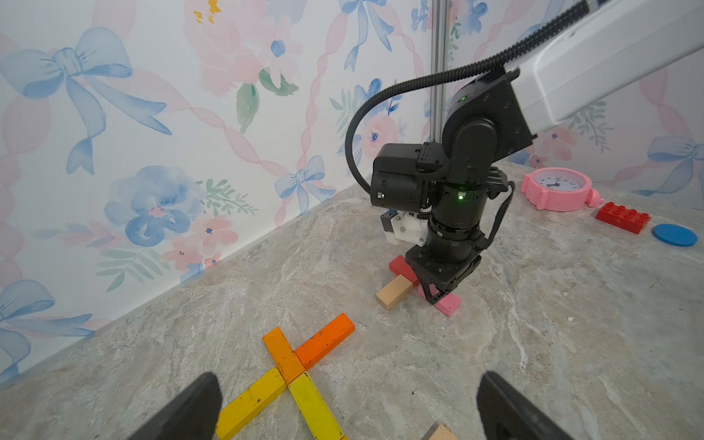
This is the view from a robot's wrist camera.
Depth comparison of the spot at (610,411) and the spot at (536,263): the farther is the spot at (536,263).
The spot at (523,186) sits 606mm from the camera.
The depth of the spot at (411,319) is 408mm.
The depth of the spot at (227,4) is 476mm.
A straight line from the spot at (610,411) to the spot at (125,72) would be 766mm long.
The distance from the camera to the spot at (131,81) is 432mm.
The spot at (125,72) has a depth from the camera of 425mm.
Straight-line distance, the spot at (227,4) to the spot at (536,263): 672mm.
